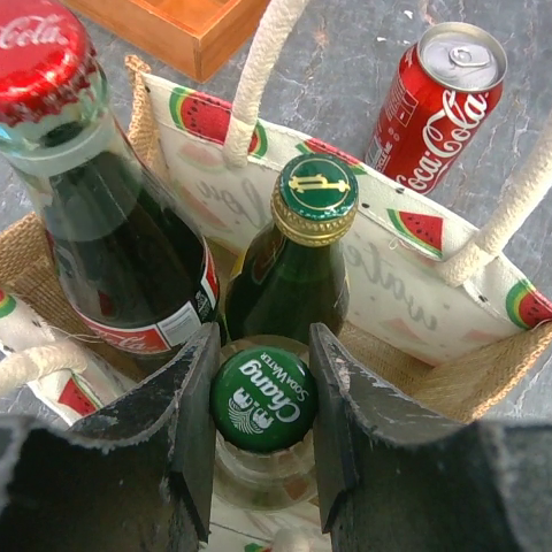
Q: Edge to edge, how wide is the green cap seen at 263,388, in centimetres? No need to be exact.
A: 2 centimetres
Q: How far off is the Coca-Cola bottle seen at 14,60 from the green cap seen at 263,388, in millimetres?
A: 82 millimetres
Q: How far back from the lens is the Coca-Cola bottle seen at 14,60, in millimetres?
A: 76 millimetres
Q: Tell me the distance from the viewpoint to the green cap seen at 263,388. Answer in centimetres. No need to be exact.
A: 11 centimetres
